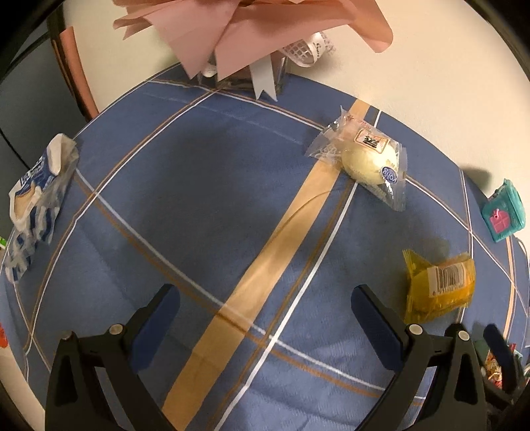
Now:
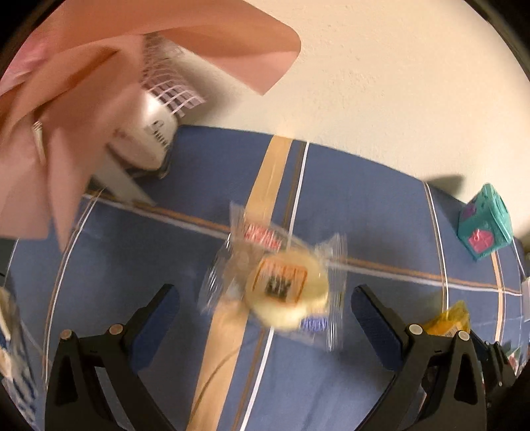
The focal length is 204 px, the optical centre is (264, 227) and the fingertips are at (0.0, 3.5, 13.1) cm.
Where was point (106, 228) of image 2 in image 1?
[225, 107]
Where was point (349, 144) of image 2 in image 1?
[409, 120]
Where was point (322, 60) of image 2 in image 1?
[398, 57]
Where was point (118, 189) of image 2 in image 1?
[258, 81]
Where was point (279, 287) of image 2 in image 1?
[372, 141]
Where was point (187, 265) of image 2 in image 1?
[296, 137]
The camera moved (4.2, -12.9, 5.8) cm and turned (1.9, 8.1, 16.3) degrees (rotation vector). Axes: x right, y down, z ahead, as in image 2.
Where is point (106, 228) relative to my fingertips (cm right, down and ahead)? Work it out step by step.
In image 1: (225, 107)
Lens distortion: too large to triangulate
Depth by eye ≈ 17.2 cm
Right of the camera ≈ -17.0 cm
Down from the camera ≈ 0.1 cm
From the fingertips = (right, down, depth) - fingertips = (-17.0, 0.1, 17.2) - (0.0, 3.5, 13.1) = (-17.0, -3.4, 4.1) cm
Between the fingers? no
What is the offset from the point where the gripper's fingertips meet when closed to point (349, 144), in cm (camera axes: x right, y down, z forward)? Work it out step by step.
In image 1: (409, 120)
Lens distortion: too large to triangulate
Depth by eye ≈ 23.0 cm
Right of the camera ≈ 11.0 cm
Down from the camera ≈ -10.7 cm
From the fingertips = (right, down, depth) - fingertips = (11.0, -10.7, 23.0) - (0.0, 3.5, 13.1) = (11.0, -14.2, 9.9) cm
Between the fingers? no
